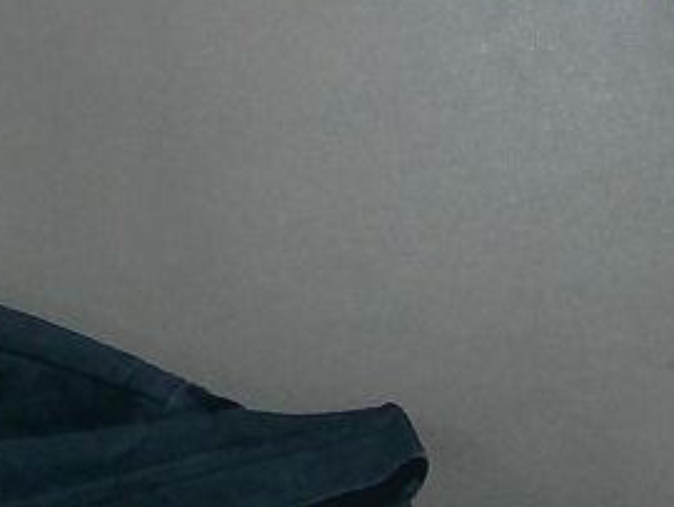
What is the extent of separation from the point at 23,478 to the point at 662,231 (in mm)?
203

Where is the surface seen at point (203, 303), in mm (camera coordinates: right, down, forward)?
(-41, 15, 356)

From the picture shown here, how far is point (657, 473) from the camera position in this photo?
32.7cm

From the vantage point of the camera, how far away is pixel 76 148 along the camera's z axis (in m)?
0.38

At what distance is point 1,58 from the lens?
38.9 centimetres

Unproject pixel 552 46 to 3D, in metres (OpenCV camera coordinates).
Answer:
(0.070, -0.067, 0.371)

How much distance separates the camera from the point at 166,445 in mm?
336

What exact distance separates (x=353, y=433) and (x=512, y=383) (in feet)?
0.16

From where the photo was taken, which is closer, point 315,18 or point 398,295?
point 398,295

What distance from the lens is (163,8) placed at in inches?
15.29

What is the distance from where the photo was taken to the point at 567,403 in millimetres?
335

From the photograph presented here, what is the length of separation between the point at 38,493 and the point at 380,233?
0.13m

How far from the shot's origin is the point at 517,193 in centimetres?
35.6

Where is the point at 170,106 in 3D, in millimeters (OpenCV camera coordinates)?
(-55, -48, 377)

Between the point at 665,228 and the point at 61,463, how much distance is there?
0.631ft

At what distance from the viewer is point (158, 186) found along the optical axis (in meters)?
0.37

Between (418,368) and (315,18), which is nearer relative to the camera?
(418,368)

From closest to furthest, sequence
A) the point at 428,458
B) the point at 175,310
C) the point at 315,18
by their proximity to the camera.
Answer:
the point at 428,458 < the point at 175,310 < the point at 315,18

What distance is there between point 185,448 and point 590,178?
0.15m

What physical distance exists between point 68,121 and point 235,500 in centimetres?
13.8

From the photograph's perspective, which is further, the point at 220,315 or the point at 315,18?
the point at 315,18

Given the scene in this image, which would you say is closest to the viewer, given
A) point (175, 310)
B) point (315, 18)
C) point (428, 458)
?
point (428, 458)

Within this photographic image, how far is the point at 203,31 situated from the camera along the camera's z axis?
1.261 ft
